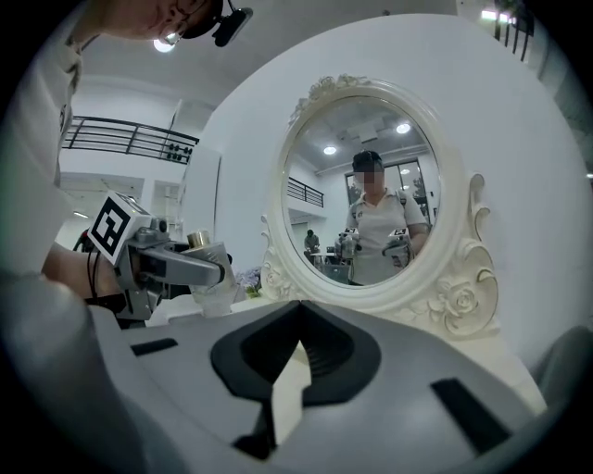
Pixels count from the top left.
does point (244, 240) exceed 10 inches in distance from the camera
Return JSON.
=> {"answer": true}
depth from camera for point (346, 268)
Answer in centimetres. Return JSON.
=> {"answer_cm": 34.7}
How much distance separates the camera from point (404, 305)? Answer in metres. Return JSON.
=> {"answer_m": 0.226}
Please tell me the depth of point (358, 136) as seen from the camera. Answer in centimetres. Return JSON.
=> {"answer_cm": 32.9}
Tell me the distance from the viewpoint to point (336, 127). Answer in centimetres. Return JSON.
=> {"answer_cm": 36.6}
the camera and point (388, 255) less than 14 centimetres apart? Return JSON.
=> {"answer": false}
